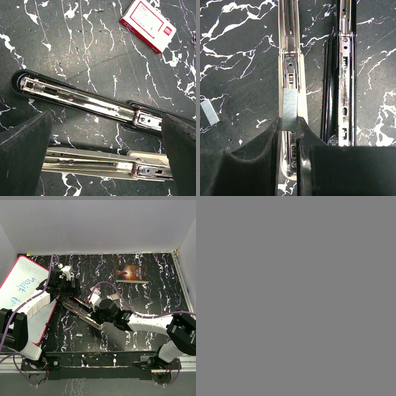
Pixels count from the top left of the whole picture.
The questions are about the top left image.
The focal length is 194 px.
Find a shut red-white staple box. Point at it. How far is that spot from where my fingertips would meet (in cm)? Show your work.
Where the fingertips would meet: pixel (104, 116), depth ≈ 14.9 cm
Shut red-white staple box: pixel (147, 23), depth ≈ 24.3 cm
Ahead = object depth - fingertip depth = 24.3 - 14.9 = 9.4 cm
Right of the fingertips ≈ 5.3 cm
Down from the fingertips ≈ -10.5 cm
Total distance = √(ahead² + right² + down²) = √(9.4² + 5.3² + (-10.5)²) = 15.1 cm
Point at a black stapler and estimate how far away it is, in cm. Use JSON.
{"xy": [91, 101], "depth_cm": 21.3}
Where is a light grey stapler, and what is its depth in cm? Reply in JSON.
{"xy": [101, 163], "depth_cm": 22.7}
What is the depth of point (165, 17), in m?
0.262
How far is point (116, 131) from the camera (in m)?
0.253
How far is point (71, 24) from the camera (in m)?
0.226
